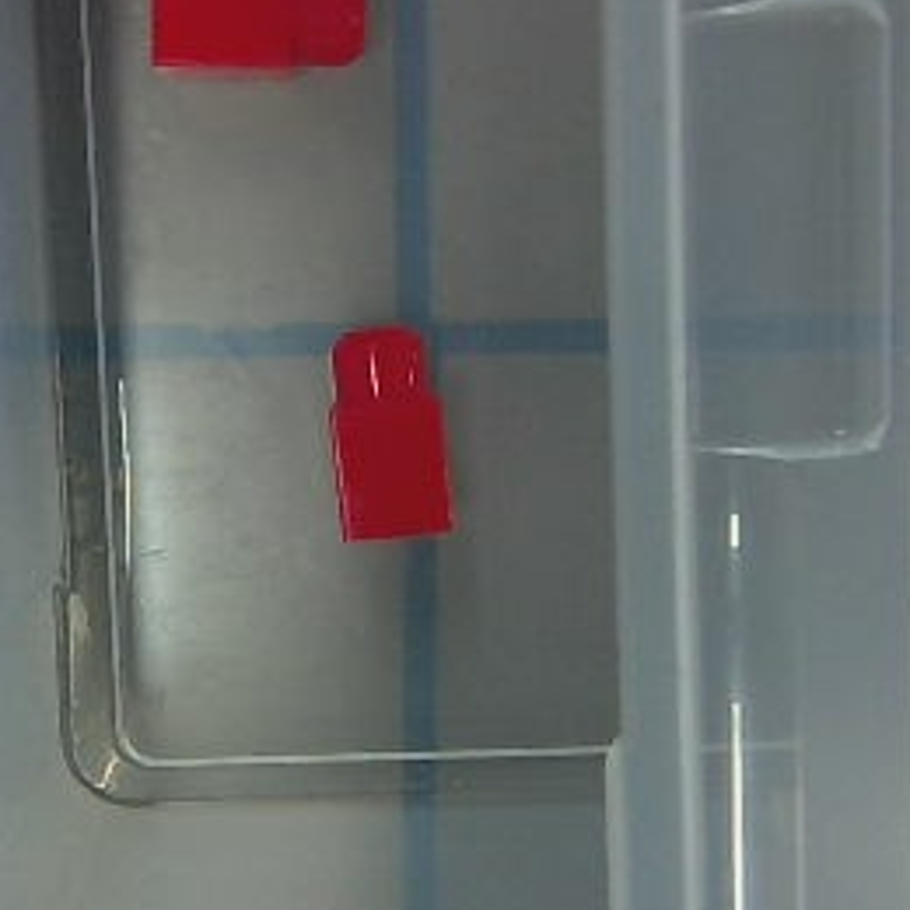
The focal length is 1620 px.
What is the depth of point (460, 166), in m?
0.463
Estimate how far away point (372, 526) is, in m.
0.440
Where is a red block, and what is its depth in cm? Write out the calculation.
Location: (386, 418)
Edge pixels: (378, 331), (398, 536)
Span in the image = √((398 - 378)² + (536 - 331)²) = 206 px
True span ≈ 5.7 cm
Depth = focal length · true span / span in the image = 1620 · 5.7 / 206 = 44.8 cm
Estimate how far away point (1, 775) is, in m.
0.424
